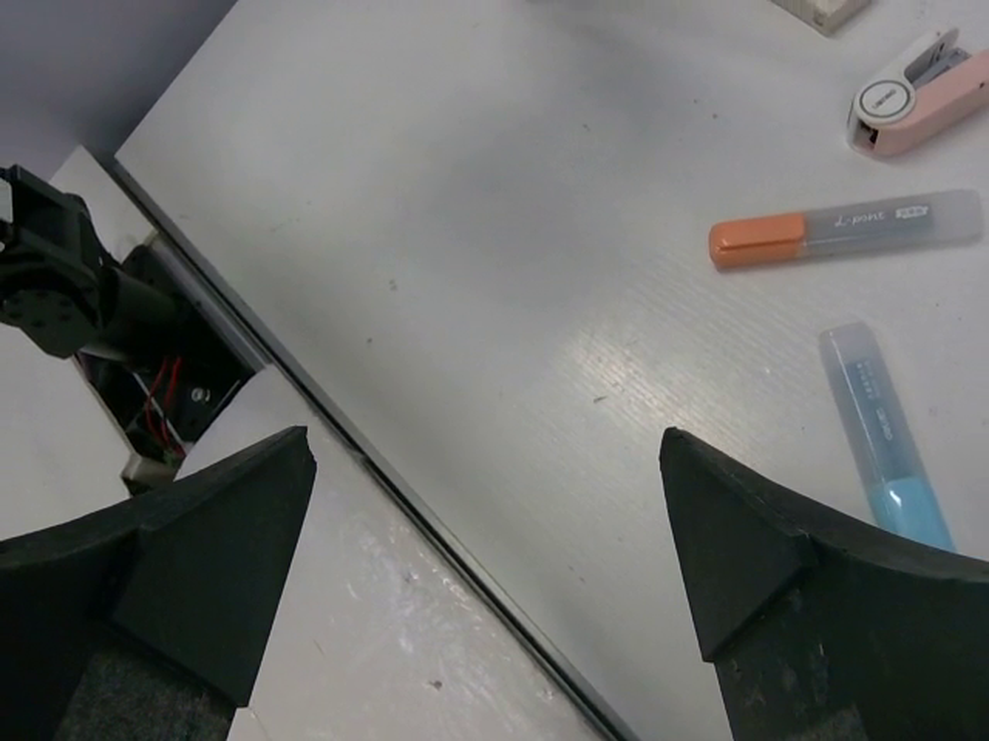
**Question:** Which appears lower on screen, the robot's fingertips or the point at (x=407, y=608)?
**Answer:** The point at (x=407, y=608)

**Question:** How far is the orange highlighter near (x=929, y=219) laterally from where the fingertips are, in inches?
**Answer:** 7.8 inches to the right

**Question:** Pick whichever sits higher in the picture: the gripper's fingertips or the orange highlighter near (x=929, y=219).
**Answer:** The orange highlighter near (x=929, y=219)

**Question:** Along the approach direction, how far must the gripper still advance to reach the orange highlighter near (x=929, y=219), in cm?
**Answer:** About 15.0 centimetres

